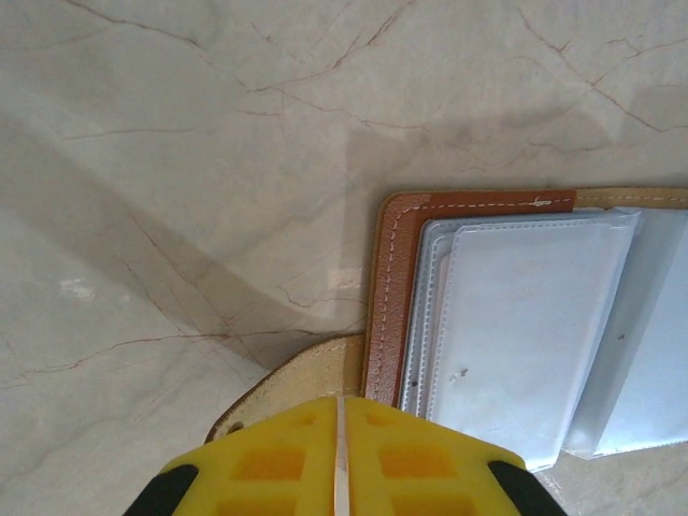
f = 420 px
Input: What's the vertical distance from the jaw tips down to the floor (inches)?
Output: 1.1in
